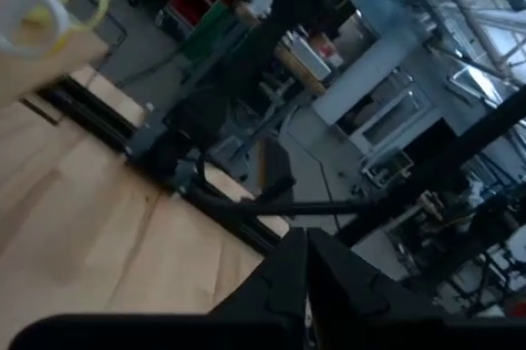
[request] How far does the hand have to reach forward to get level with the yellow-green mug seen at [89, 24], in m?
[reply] Roughly 0.345 m.
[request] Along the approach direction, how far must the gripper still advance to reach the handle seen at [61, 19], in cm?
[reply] 19.2 cm along the approach axis.
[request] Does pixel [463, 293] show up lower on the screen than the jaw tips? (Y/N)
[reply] Y.
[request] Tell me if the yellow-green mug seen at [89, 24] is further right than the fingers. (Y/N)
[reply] N
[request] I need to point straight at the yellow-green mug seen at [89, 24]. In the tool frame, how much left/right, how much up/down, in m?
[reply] The gripper should go 0.228 m to the left and 0.089 m up.
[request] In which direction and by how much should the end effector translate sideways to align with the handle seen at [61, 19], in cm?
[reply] From here, 17.2 cm to the left.
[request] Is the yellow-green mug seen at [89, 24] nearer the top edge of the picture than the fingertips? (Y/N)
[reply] Y.
